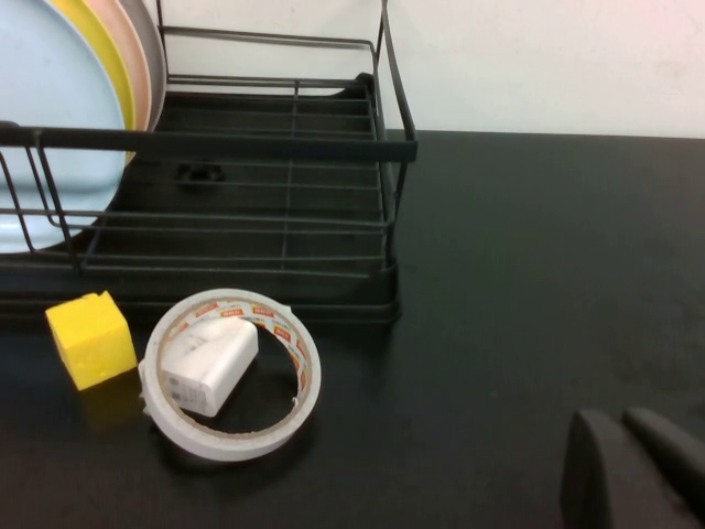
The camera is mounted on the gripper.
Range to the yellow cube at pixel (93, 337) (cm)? 37.2 cm
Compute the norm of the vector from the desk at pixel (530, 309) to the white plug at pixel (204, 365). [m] 0.233 m
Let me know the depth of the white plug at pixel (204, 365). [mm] 366 mm
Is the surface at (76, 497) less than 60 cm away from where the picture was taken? yes
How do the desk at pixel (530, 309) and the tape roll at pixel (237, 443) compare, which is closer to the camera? the tape roll
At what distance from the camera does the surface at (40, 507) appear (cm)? 33.0 cm
